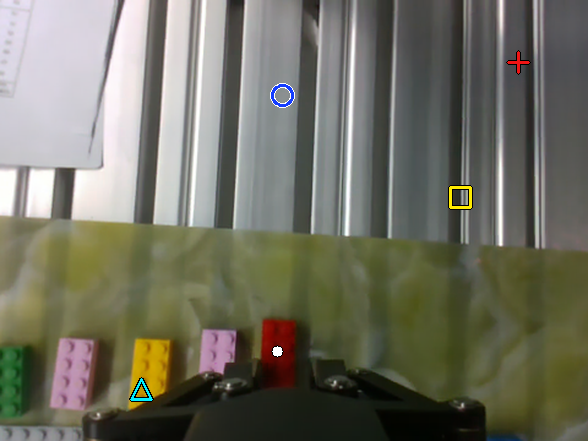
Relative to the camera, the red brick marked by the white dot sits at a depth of 26.3 centimeters.
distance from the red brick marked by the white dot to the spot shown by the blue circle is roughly 13.0 centimeters
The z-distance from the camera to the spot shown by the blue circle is 28.8 centimeters.
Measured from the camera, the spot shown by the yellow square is 28.6 centimeters away.
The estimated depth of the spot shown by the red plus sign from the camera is 29.6 centimeters.
